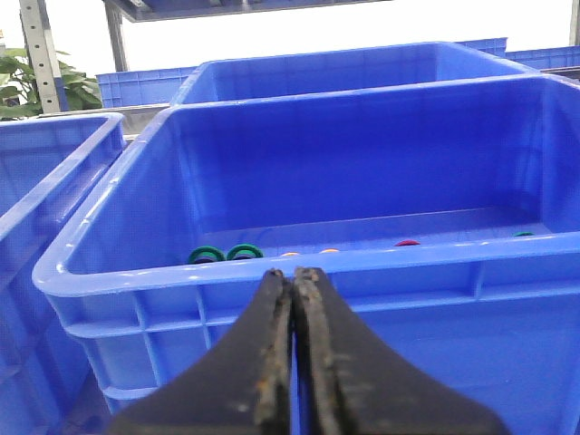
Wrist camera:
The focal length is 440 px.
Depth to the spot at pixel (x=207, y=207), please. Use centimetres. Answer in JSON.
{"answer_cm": 53.2}
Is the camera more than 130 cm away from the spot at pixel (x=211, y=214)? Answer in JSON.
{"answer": false}
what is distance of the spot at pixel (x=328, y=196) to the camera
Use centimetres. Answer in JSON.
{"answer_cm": 53.2}
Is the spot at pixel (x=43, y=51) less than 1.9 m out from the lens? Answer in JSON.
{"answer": true}
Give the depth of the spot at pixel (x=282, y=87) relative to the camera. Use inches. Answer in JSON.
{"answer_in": 31.5}
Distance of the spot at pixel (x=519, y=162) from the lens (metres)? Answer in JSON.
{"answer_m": 0.521}
